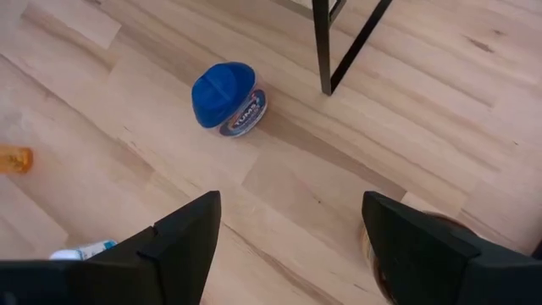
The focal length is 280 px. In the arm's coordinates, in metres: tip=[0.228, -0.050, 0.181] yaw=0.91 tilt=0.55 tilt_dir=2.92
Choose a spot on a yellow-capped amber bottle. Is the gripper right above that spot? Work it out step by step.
Yellow-capped amber bottle: pixel (15, 156)
Going straight down, the gripper lands at: (325, 194)
Gap right in the image ~ -0.411 m
Gap up in the image ~ 0.051 m
Image right, in the arm's axes = (cos(yaw), sin(yaw)) = (cos(0.91), sin(0.91)) = (0.614, 0.790)
Image up, in the arm's axes = (-sin(yaw), cos(yaw)) = (-0.790, 0.614)
Move = gap right * image right + gap up * image up = -0.411 * (0.614, 0.790) + 0.051 * (-0.790, 0.614) = (-0.293, -0.293) m
New position = tip + move = (0.228, -0.050) + (-0.293, -0.293) = (-0.065, -0.343) m
Length of the move = sqrt((-0.293)**2 + (-0.293)**2) = 0.414 m
Lined up (within 0.02 m)? 0.414 >= 0.02, so no
